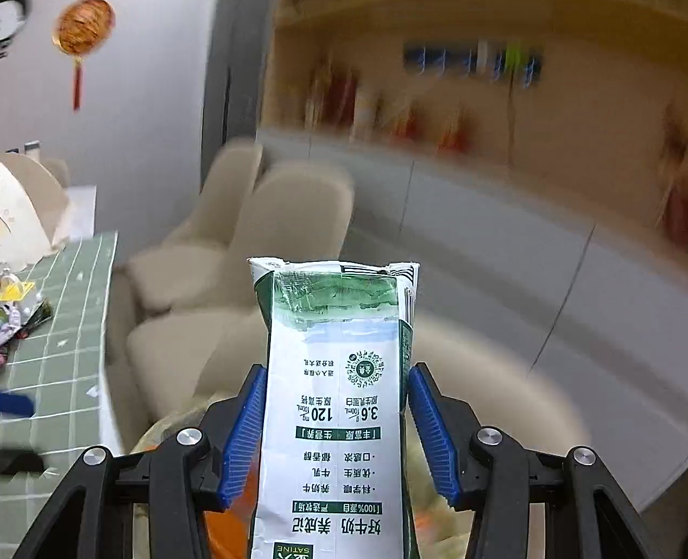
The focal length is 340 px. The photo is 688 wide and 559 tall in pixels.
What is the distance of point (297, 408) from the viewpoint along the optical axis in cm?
10.9

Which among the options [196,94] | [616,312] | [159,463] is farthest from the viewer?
[196,94]

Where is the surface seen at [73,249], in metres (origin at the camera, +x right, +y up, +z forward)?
(-0.560, 0.068, 0.528)

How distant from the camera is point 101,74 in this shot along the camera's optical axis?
4.213ft

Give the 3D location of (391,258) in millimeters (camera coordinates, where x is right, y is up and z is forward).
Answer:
(120, 54, 841)

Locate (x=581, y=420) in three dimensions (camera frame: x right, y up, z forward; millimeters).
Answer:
(467, -272, 492)

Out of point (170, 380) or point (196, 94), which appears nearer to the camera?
point (170, 380)

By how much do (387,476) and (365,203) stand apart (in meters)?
0.83

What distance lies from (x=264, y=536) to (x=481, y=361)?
8.14 inches

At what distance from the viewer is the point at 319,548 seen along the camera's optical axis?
7.5cm

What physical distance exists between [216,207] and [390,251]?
0.82 meters

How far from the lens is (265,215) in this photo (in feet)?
2.96

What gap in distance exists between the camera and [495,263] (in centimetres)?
61.7

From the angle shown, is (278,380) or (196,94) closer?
(278,380)

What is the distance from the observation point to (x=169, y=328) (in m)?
0.90

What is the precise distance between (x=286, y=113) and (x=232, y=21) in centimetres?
78.4

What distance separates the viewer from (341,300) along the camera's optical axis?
132mm

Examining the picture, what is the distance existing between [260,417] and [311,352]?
0.03 m

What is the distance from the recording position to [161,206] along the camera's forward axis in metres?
1.93

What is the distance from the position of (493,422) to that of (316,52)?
1.50 metres

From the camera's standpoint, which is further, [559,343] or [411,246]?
[411,246]

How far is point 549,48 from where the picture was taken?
60.0 cm

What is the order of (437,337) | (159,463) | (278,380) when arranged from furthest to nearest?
(437,337) > (278,380) > (159,463)
